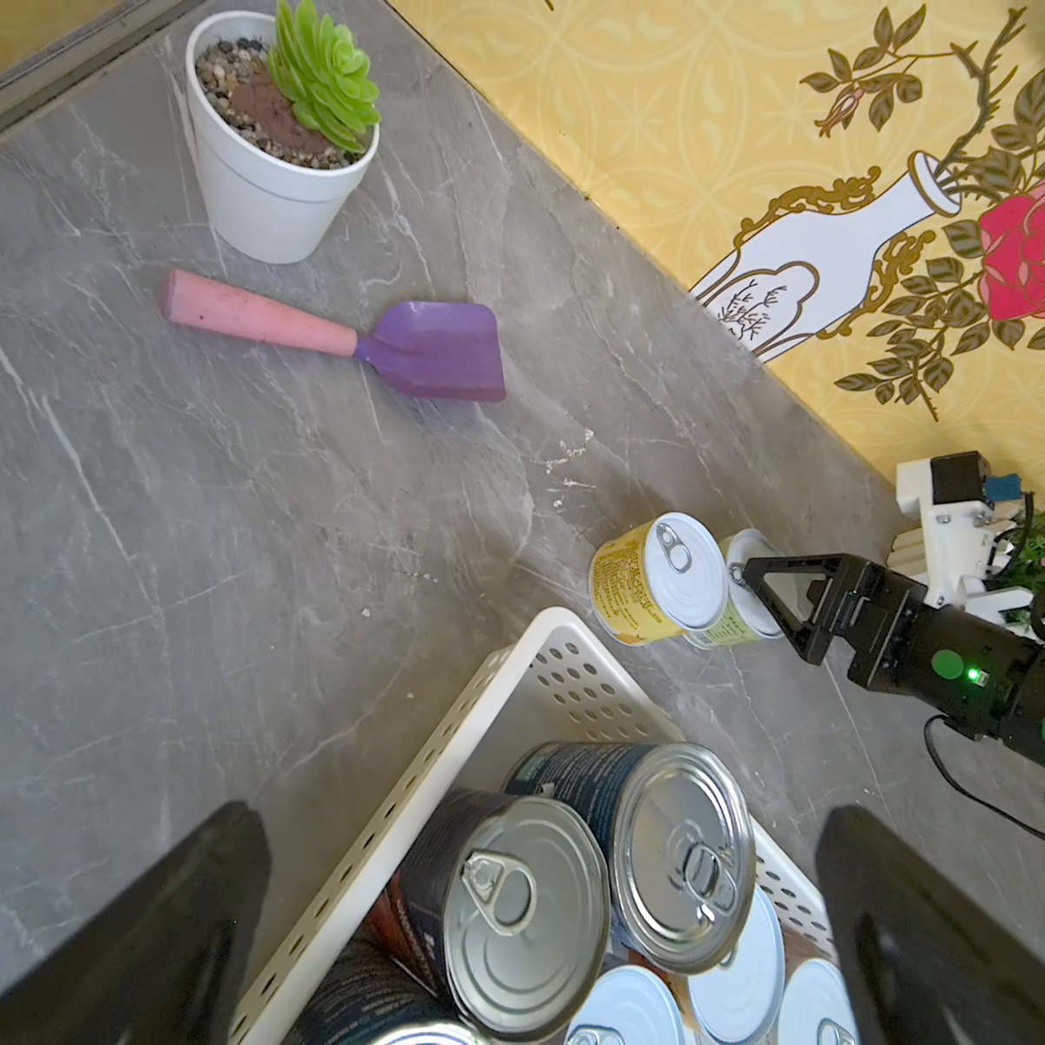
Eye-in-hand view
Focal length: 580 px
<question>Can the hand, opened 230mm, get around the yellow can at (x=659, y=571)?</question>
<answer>Yes.</answer>
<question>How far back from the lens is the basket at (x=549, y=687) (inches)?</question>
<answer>13.9in.</answer>
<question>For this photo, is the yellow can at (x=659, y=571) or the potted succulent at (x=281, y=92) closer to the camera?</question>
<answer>The potted succulent.</answer>
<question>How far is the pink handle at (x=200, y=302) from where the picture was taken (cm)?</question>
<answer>30.2cm.</answer>
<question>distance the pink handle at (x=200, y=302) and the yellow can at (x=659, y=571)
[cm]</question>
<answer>29.8cm.</answer>
